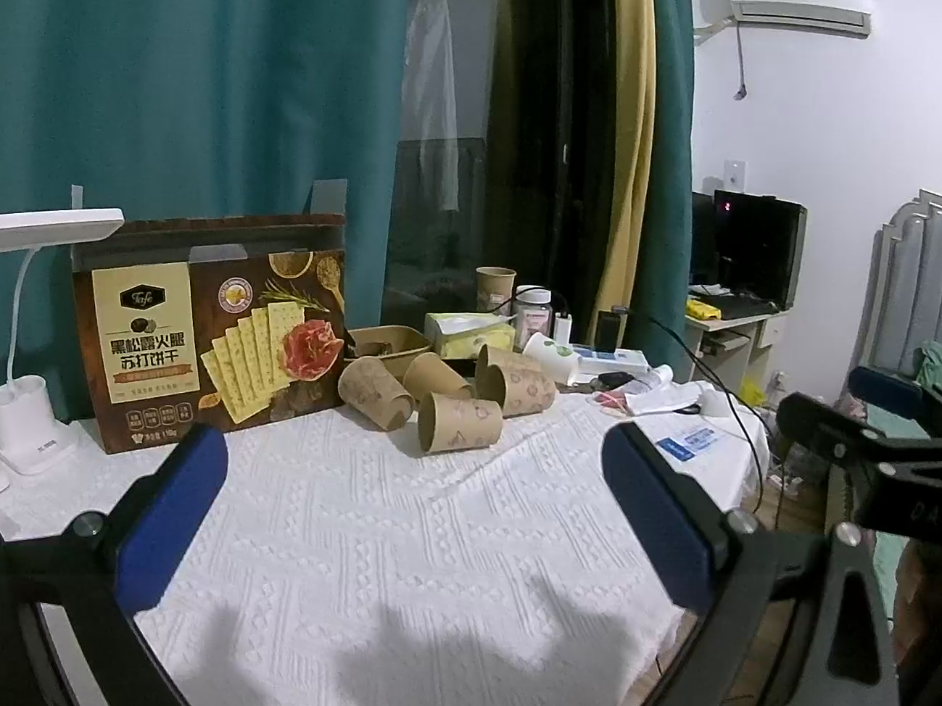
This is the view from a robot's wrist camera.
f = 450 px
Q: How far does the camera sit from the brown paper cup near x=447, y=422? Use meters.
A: About 0.468 m.
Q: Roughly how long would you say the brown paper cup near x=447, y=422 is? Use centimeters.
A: About 9.5 cm.
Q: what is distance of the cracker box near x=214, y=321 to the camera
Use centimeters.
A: About 46.2 cm.
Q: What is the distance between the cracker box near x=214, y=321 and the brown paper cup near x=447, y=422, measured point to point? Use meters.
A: About 0.281 m.
